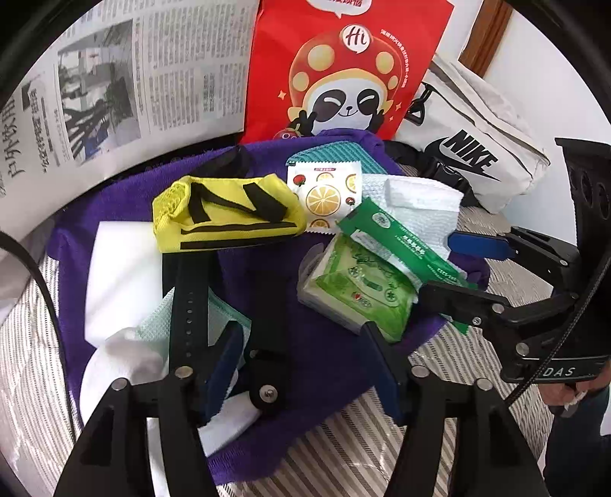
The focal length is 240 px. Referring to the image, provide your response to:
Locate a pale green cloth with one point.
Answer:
(225, 317)

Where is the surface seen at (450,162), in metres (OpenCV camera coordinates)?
(0.224, -0.155, 0.277)

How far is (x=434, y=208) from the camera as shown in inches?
6.13

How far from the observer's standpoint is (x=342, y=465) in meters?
0.113

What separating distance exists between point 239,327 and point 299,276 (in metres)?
0.067

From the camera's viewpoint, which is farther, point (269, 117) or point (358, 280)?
point (269, 117)

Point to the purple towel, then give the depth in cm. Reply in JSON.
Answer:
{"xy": [331, 363], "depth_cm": 14.4}

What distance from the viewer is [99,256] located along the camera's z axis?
103 millimetres

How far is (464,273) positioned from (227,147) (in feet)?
0.784

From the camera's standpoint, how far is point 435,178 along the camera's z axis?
286 mm

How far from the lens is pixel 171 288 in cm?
12.0

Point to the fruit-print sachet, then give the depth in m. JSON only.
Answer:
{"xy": [325, 195], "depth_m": 0.185}

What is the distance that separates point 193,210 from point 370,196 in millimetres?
139

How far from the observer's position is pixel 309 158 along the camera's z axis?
0.200m

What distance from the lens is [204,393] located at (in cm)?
6.6

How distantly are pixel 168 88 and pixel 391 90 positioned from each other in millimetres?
241

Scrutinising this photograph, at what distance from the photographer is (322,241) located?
19.0 centimetres

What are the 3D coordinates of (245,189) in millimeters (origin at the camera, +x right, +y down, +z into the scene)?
(-45, -60, 177)

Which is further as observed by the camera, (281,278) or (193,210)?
(281,278)

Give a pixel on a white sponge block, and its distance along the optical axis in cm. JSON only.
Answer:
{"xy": [122, 268], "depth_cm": 10.8}

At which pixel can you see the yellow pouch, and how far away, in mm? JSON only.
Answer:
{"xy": [225, 214], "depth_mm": 144}

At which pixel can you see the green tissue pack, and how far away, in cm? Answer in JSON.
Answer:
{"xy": [355, 294], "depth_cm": 15.0}
